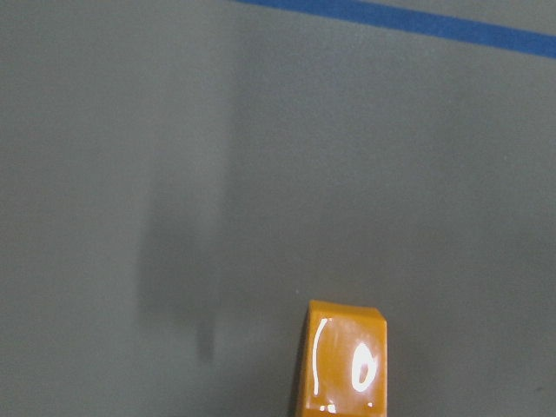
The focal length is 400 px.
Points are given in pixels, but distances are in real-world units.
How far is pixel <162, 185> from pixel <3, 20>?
I get 107 mm.
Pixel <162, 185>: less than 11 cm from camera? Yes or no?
no
